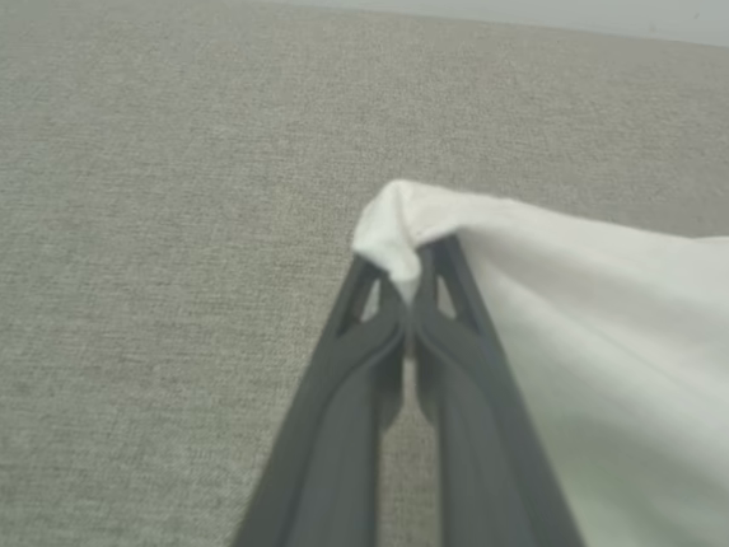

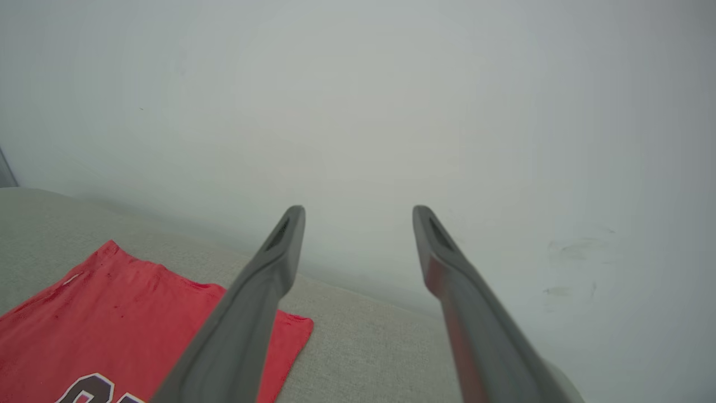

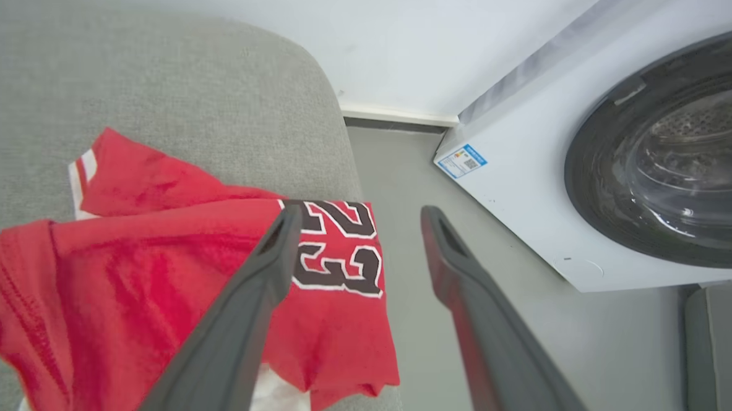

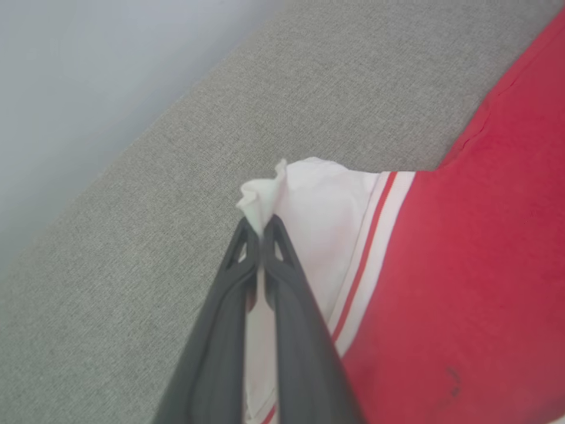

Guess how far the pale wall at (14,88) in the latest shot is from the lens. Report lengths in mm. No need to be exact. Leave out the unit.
256
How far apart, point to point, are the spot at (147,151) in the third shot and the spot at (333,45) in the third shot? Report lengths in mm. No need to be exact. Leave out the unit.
360
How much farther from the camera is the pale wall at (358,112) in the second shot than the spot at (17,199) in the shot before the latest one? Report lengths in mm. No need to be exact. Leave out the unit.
283
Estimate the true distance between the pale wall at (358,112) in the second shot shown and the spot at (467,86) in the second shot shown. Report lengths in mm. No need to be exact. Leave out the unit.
163
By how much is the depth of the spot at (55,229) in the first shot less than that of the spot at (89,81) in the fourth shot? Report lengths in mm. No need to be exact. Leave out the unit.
60
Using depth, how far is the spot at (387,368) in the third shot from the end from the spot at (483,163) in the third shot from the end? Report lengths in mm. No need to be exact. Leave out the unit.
321
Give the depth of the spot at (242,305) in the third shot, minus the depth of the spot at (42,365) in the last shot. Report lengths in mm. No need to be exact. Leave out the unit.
-116
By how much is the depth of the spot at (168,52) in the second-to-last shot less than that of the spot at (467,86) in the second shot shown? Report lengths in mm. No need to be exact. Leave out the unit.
142
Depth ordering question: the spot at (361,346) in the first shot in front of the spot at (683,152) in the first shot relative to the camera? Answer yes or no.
Yes.
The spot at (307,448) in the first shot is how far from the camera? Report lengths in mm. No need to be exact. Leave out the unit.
68
